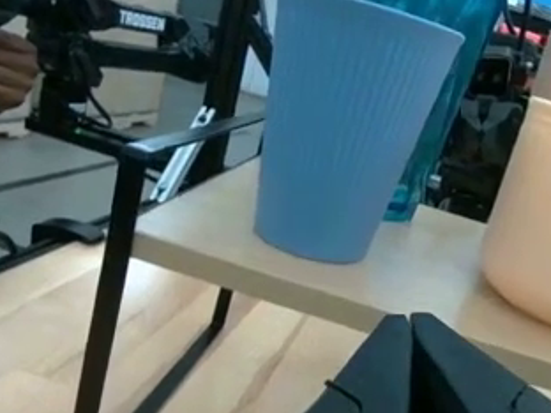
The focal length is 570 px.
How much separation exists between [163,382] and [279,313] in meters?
0.151

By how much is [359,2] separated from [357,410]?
17.3 centimetres

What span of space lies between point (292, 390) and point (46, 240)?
11.17 inches

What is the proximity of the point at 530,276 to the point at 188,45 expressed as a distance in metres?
0.668

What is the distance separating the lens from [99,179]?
349.3 centimetres

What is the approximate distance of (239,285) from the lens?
0.747 ft

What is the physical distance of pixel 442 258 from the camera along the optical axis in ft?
0.950

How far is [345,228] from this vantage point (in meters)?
0.245

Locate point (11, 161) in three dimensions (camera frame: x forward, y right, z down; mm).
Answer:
(3536, -1513, -254)

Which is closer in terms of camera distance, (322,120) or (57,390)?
(322,120)

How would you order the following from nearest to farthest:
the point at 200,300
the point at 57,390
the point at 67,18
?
the point at 57,390
the point at 200,300
the point at 67,18

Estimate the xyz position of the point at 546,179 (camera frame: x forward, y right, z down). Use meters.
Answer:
(0.223, 0.112, -0.012)

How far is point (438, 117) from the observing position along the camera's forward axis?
32.1cm

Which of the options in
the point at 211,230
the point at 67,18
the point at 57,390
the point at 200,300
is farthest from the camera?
the point at 67,18

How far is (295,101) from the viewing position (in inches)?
9.05

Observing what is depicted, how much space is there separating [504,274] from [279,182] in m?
0.108

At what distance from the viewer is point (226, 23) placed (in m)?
0.756

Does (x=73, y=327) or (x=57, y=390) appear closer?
(x=57, y=390)

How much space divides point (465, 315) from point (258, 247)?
0.092 m

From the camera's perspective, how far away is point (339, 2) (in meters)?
0.209

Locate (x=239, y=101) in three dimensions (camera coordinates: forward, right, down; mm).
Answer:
(1172, -68, -209)

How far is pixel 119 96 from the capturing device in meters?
4.317

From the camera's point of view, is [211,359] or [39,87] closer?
[211,359]
